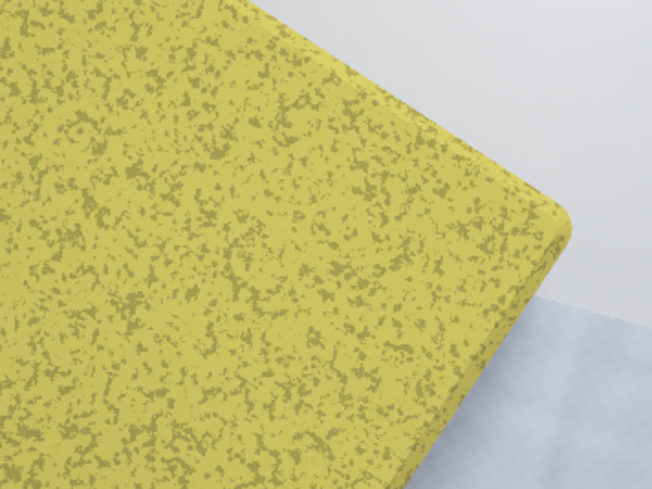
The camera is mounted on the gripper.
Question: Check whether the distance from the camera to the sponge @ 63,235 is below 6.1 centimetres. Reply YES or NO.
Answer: NO

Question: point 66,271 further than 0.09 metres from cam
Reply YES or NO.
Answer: YES

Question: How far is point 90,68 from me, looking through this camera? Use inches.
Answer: approx. 5.1 inches

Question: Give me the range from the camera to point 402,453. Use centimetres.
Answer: approx. 12.6 centimetres

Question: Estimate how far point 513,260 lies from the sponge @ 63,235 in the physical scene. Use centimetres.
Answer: approx. 5.3 centimetres

